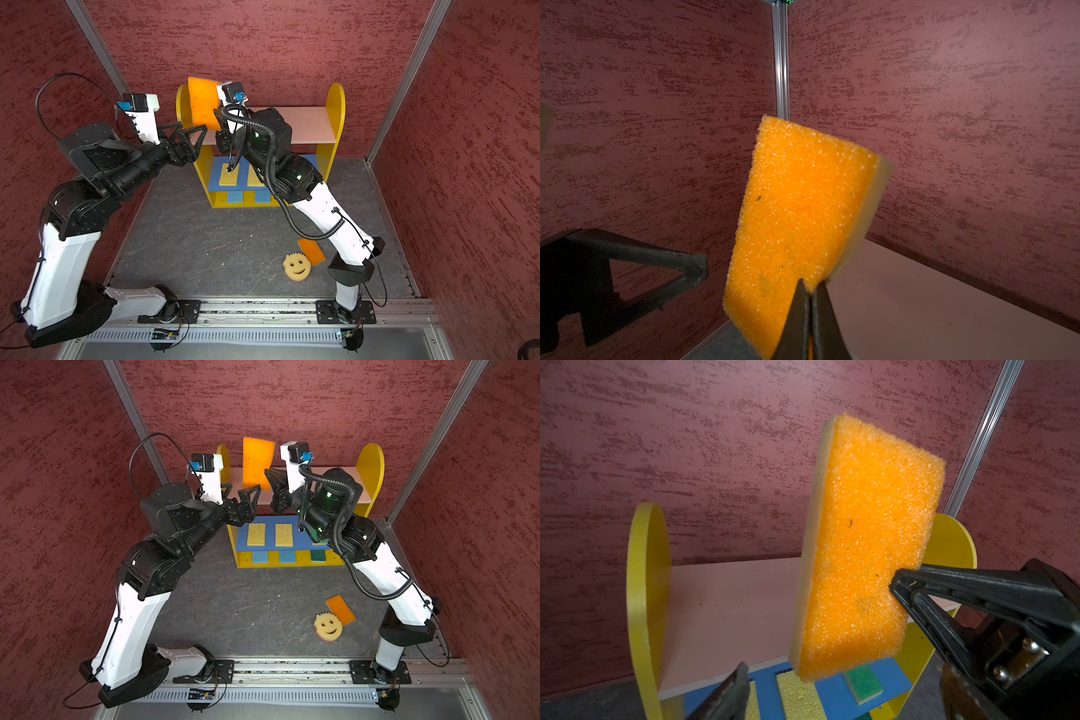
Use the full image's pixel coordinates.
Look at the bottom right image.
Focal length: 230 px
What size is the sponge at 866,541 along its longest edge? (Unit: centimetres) 11.7
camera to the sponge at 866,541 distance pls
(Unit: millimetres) 114
